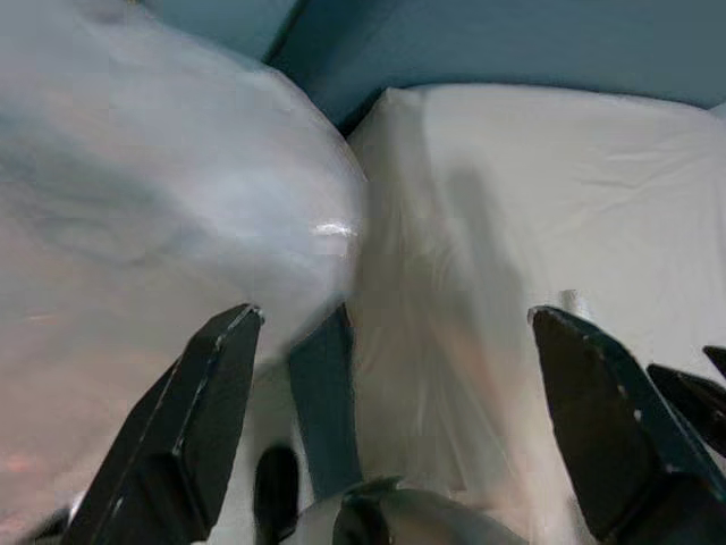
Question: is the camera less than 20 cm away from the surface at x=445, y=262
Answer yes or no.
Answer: no

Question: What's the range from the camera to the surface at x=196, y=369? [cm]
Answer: about 8.0 cm

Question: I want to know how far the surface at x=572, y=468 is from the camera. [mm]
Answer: about 91 mm

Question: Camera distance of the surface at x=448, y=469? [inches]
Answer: about 17.6 in

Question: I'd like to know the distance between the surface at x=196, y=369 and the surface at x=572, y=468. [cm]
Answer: about 7.4 cm

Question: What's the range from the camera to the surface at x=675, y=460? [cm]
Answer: about 6.7 cm

